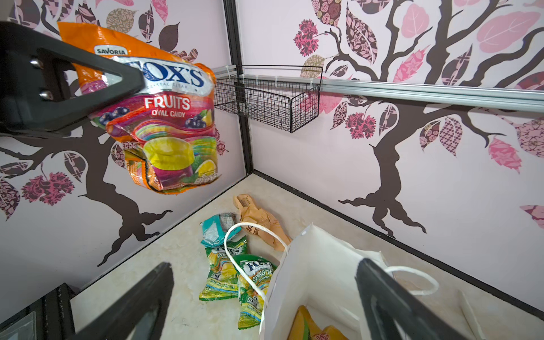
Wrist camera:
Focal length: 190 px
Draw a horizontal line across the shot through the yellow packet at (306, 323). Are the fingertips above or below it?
Above
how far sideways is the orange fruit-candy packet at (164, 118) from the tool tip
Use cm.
Left: 8.9 cm
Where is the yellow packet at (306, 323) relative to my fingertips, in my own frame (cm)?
Right: 9.0 cm, then down: 37.3 cm, then forward: 14.8 cm
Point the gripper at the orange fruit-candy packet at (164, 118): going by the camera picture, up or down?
Up
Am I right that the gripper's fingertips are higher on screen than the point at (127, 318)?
Yes
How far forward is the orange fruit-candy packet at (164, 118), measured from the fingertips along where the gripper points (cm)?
About 11.3 cm
